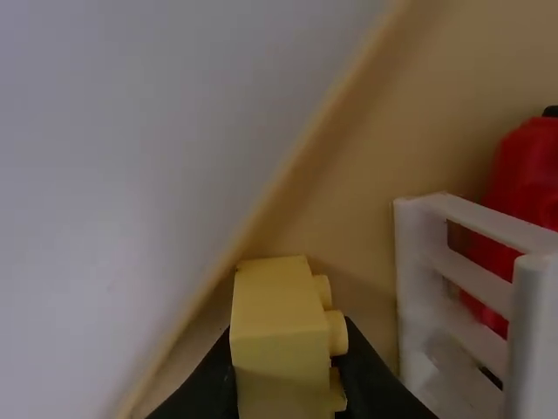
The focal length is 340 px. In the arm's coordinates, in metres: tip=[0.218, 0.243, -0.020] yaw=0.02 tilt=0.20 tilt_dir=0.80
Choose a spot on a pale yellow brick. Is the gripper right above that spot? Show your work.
Pale yellow brick: at (279, 349)
Where the gripper would land: (288, 336)
Gap right in the image ~ -0.006 m
Gap up in the image ~ 0.017 m, after correcting for the viewing angle (in raw pixels, the point is below the landing spot)
Image right, in the arm's axes = (cos(yaw), sin(yaw)) = (cos(0.02), sin(0.02)) = (1.000, 0.020)
Image up, in the arm's axes = (-sin(yaw), cos(yaw)) = (-0.020, 1.000)
Move = gap right * image right + gap up * image up = -0.006 * (1.000, 0.020) + 0.017 * (-0.020, 1.000) = (-0.006, 0.017) m
Goal = tip + move = (0.218, 0.243) + (-0.006, 0.017) = (0.212, 0.260) m
Length of the move = sqrt((-0.006)**2 + 0.017**2) = 0.018 m
Lined up (within 0.02 m)? 0.018 < 0.02, so yes
